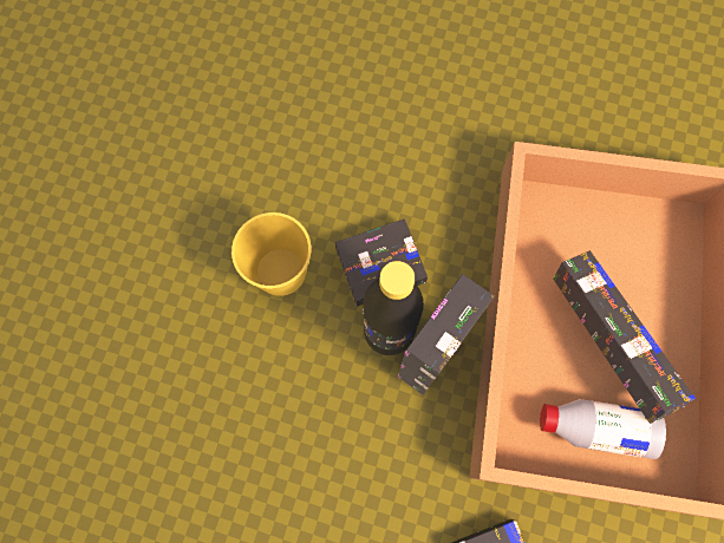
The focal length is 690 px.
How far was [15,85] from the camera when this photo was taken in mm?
912

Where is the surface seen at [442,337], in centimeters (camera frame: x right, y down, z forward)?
(7.3, 6.0, 62.6)

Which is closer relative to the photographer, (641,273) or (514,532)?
(514,532)

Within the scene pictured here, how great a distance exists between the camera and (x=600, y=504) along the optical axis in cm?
75.9

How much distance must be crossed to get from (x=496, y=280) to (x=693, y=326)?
0.243 metres

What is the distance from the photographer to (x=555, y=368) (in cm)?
79.8

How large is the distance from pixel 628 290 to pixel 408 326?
1.028 ft

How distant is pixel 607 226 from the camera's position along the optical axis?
846mm

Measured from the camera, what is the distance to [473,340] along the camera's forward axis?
2.660 feet

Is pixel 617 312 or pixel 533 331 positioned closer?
pixel 617 312

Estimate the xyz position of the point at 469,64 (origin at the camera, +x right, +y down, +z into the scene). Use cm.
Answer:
(14.1, -27.4, 91.4)

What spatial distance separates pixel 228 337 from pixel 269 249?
117 mm

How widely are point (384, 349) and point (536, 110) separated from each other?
37.8 centimetres

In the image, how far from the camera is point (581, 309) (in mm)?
773

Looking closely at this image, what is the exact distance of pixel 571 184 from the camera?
0.856m

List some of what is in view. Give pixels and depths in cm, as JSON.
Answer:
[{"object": "bottle", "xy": [605, 427], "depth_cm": 72.8}, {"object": "box", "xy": [377, 253], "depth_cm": 81.3}, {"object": "cup", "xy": [272, 253], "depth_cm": 83.8}]

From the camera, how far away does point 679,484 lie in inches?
29.97
